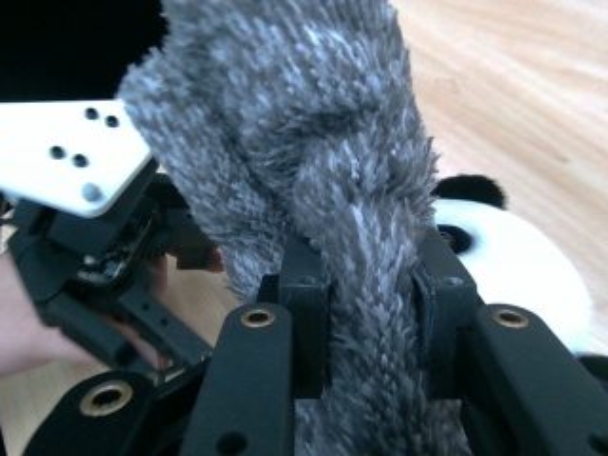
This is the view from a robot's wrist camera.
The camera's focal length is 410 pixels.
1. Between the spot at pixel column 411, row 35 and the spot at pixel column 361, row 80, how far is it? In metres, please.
0.31 meters
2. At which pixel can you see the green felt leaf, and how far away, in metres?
No green felt leaf in view
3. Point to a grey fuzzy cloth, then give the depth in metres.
column 322, row 170, 0.08 meters
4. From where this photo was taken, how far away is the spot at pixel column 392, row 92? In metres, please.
0.08 meters
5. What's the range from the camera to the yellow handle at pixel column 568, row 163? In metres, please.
No yellow handle in view
